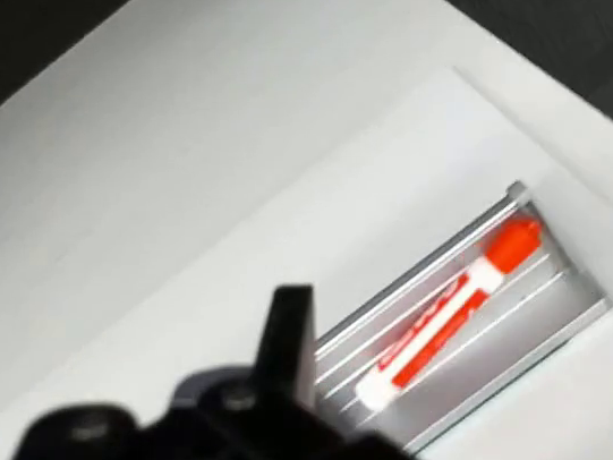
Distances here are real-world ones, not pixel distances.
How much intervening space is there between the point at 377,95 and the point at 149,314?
24.4 cm

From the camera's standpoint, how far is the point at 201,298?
0.589m

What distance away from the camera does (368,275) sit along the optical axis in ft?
1.649

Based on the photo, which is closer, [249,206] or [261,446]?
[261,446]

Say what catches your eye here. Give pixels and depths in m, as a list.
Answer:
- red-and-white marker pen [447, 320]: 0.403 m

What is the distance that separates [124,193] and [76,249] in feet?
0.223

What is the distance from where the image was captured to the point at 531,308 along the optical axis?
42.0cm

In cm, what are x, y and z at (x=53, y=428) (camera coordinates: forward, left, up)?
(11.0, 3.2, -2.5)

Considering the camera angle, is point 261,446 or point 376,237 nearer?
point 261,446

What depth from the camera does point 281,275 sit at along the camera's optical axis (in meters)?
0.552

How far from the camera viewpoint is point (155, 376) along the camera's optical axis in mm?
560

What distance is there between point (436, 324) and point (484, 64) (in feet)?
0.921

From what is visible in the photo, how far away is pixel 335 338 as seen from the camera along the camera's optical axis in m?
0.403

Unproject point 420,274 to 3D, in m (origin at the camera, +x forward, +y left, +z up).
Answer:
(0.403, -0.056, -0.022)

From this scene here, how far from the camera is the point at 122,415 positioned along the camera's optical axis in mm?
114

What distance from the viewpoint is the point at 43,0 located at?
132.3 cm

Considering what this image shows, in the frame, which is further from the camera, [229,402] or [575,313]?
[575,313]

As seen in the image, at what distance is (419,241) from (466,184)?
51mm
